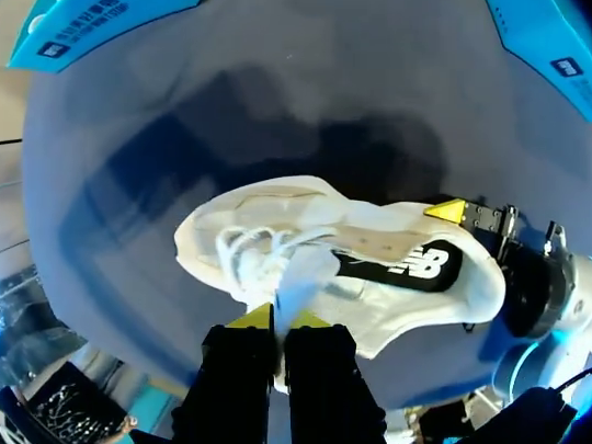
Give me the difference in range between point (368,44) and point (251,270), the first being farther. -> 2.9 cm.
Give me the difference in range between point (303,35) and point (450,308), the first being farther. -> 2.3 cm.
Estimate the camera's range to point (436,354). -> 27.0 cm.
What's the as-the-crow-flies distance from point (382,163) to point (436,354)? -> 30.5 cm.
Need depth of point (454,124) from the camera. -> 18.9 cm.
